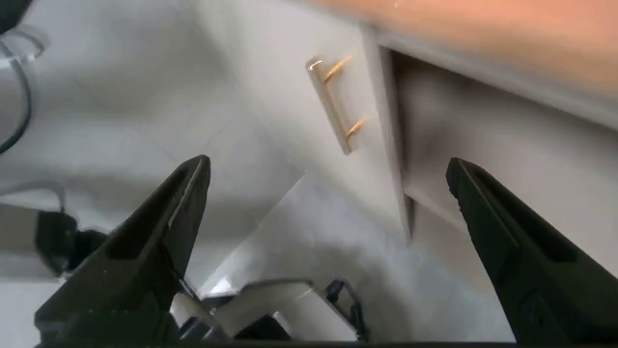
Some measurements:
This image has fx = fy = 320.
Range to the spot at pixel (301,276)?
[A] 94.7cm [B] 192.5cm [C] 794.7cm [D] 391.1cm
[A]
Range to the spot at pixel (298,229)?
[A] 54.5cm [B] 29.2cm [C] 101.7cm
[C]
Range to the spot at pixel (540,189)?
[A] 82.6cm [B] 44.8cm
[B]
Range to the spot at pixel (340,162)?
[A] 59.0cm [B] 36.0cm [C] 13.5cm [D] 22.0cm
[A]
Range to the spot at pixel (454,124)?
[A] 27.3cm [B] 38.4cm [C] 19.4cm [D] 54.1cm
[D]
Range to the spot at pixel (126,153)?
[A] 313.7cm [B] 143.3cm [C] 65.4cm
[C]
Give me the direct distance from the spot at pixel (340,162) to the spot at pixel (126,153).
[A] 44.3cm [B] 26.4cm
[A]
